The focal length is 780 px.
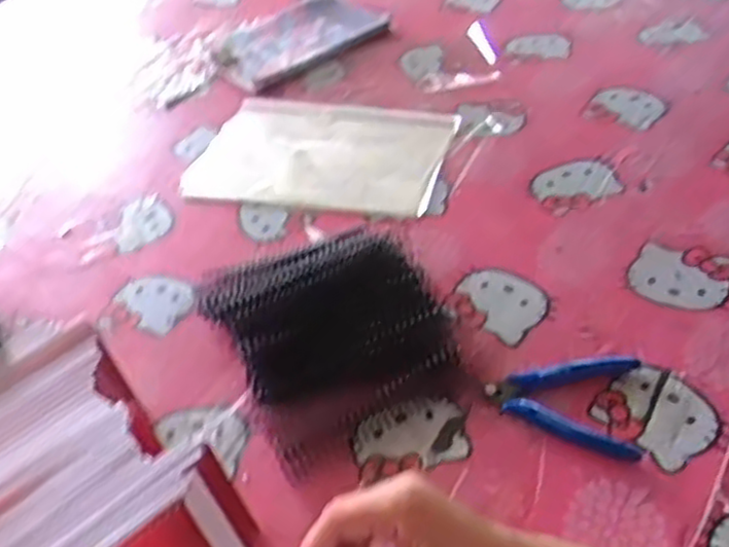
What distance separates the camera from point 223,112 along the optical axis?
911 millimetres

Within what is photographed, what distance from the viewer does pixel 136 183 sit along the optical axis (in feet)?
2.690

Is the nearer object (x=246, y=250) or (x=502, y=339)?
(x=502, y=339)

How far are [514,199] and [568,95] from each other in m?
0.264

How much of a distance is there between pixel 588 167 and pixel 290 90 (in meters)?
0.374

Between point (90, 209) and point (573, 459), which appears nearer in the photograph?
point (573, 459)

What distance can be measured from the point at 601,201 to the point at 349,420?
32.2 centimetres

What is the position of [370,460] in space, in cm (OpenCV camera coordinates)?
(0.4, 13.1, 54.3)

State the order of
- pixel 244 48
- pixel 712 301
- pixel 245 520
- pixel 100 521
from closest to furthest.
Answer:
1. pixel 100 521
2. pixel 245 520
3. pixel 712 301
4. pixel 244 48

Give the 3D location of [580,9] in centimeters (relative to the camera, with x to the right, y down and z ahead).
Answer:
(28.9, -35.4, 103.9)

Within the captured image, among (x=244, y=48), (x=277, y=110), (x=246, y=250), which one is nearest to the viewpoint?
(x=246, y=250)

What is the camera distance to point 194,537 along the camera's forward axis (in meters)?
0.470

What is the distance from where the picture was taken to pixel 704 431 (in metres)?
0.525

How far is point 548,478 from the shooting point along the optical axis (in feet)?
1.698

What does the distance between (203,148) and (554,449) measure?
49.8 centimetres

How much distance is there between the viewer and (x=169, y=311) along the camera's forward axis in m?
0.669

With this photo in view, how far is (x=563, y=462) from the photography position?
1.722ft

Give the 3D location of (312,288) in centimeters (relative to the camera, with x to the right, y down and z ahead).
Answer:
(-4.1, 1.2, 61.2)

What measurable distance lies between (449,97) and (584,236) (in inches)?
11.85

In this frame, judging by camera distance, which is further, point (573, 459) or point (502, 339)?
point (502, 339)

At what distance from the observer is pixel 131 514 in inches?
17.80

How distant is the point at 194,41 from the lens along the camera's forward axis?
1.023 meters

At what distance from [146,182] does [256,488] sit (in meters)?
0.394
